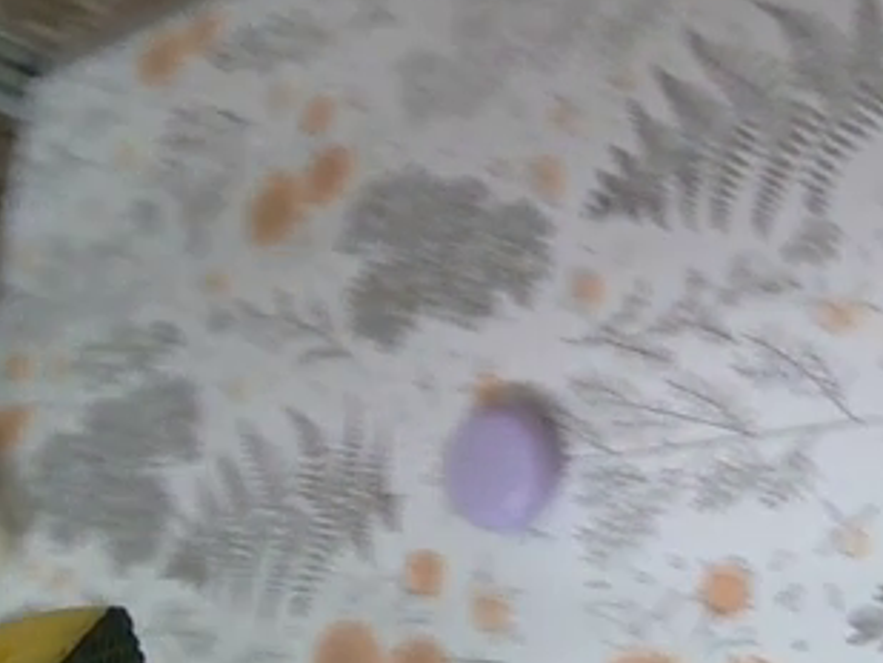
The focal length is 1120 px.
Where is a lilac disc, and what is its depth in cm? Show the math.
Position in the image: (504, 458)
Edge pixels: (504, 407), (504, 530)
Span in the image = 530 - 407 = 123 px
True span ~ 4.7 cm
Distance = focal length * true span / span in the image = 1120 * 4.7 / 123 = 42.8 cm
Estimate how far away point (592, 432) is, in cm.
43.5
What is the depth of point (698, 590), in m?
0.39
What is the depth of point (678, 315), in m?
0.43
